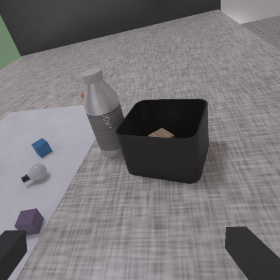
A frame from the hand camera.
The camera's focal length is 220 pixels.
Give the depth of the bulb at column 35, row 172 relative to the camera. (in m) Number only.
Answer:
0.353
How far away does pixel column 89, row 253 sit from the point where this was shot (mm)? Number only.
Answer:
251
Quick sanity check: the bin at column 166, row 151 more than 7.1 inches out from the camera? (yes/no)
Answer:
yes
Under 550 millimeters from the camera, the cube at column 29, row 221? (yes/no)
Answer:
yes
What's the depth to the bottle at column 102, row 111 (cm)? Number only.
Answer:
32.9
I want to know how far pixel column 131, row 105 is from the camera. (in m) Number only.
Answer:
0.522
